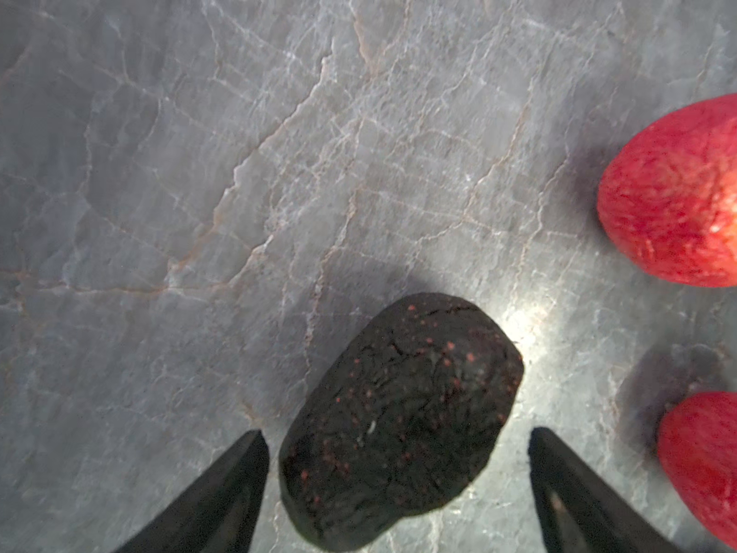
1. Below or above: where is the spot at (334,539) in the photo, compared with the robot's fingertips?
Below
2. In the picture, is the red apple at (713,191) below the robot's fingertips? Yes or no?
No
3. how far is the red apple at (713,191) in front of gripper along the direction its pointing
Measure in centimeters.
About 2.0 centimeters
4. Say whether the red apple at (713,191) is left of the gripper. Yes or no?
No
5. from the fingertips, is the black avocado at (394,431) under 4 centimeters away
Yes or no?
Yes
